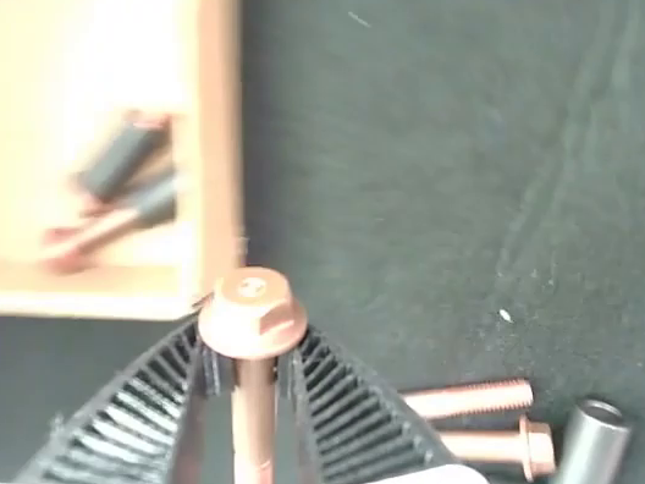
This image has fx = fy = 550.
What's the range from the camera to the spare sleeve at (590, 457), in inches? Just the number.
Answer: 7.6
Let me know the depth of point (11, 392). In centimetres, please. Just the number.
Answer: 28.6
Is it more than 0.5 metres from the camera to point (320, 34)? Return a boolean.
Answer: False
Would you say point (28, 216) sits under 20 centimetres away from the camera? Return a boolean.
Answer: False
